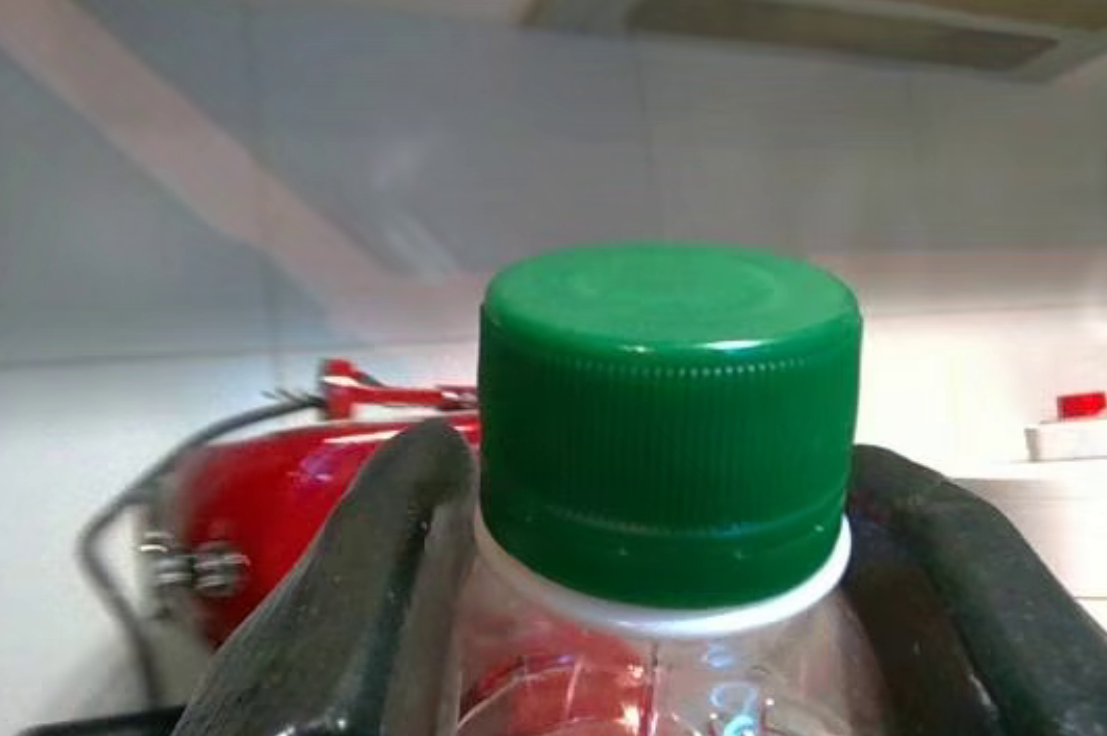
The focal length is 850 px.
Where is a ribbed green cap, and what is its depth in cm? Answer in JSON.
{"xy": [668, 421], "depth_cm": 5.9}
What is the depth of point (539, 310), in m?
0.065
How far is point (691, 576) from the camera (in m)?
0.063
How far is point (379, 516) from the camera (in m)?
0.071
